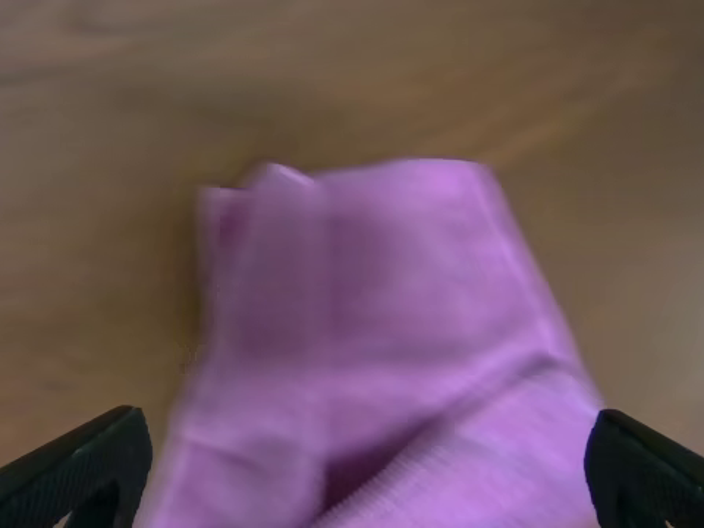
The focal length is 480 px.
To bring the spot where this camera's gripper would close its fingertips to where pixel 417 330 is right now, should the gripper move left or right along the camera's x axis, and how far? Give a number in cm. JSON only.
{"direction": "right", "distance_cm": 3.5}

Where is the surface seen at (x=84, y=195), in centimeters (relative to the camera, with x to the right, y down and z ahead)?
(-15.2, -3.9, 27.4)

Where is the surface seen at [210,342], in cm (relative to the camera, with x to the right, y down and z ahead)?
(-7.4, 4.1, 25.2)

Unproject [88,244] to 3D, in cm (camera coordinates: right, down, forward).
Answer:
(-14.5, -1.1, 26.4)

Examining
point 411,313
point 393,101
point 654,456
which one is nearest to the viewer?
point 654,456

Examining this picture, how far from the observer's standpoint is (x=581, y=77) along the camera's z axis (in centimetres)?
34.1

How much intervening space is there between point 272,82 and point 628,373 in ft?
0.924

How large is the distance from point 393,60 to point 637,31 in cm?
20.0

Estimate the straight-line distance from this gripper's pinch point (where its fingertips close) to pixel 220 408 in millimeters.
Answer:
165

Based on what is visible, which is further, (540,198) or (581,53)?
(581,53)

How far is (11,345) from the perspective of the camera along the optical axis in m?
0.243

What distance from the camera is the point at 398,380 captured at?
25.4 cm

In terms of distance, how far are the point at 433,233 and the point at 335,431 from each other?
0.126 m

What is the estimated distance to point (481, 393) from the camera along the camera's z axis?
0.256m

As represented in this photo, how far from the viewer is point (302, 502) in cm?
22.4

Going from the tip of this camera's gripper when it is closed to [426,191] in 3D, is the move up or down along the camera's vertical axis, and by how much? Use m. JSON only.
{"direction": "up", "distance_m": 0.079}

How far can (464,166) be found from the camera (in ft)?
0.992

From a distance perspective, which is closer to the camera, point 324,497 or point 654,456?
point 654,456

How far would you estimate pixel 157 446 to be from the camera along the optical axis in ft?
0.766

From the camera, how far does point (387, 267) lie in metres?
0.276

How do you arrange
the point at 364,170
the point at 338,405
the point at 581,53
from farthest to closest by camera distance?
the point at 581,53 → the point at 364,170 → the point at 338,405

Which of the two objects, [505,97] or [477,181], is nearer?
[477,181]

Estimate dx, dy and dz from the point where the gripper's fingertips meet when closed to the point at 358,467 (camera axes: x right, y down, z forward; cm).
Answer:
(0.2, 6.6, 13.7)

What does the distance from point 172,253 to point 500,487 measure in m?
0.215

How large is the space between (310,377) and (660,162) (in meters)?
0.278

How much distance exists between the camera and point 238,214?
268 mm

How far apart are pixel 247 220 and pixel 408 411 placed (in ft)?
0.442
